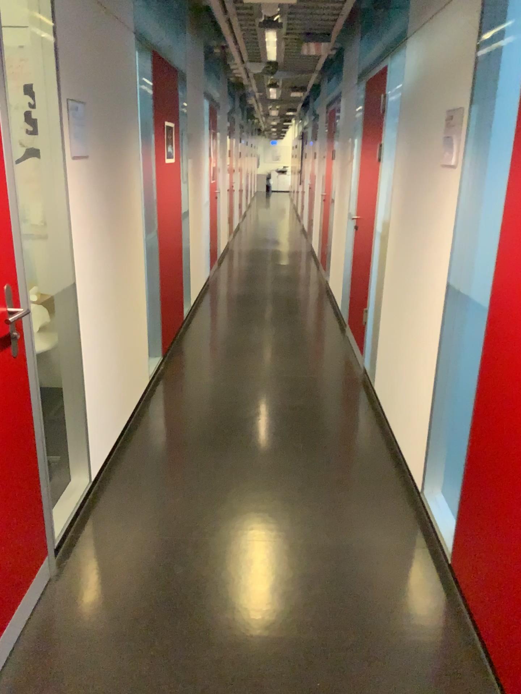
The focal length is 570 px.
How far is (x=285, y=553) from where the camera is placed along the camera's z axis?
7.48 feet

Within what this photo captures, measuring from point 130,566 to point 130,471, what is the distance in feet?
2.33

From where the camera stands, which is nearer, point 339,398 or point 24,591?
point 24,591

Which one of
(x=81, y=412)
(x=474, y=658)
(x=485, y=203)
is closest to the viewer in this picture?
(x=474, y=658)

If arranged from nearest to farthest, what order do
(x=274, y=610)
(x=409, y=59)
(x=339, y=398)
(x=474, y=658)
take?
(x=474, y=658) → (x=274, y=610) → (x=409, y=59) → (x=339, y=398)

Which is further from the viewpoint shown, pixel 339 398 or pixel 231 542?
pixel 339 398

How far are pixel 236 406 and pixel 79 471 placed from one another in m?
1.20

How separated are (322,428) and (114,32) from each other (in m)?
2.31

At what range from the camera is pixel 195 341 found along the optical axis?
16.1ft

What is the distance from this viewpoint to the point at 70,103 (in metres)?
2.25

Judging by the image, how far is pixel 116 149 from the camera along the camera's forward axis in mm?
2799

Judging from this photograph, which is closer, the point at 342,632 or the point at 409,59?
the point at 342,632

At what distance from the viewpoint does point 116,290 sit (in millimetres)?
2928

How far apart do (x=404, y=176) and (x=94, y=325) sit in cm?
183

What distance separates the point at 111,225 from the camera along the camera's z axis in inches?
110

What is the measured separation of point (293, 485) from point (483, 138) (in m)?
1.72

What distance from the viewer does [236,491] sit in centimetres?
270

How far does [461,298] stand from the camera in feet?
7.65

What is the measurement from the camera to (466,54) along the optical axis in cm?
213

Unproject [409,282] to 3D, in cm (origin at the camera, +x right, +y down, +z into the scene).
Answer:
(79, -30, 300)

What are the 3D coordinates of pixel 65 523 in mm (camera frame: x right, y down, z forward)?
(-816, 772, 2406)

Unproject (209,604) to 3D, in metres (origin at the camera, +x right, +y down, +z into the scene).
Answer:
(-0.18, 0.93, 2.02)

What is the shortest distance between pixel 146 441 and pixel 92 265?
3.53 ft
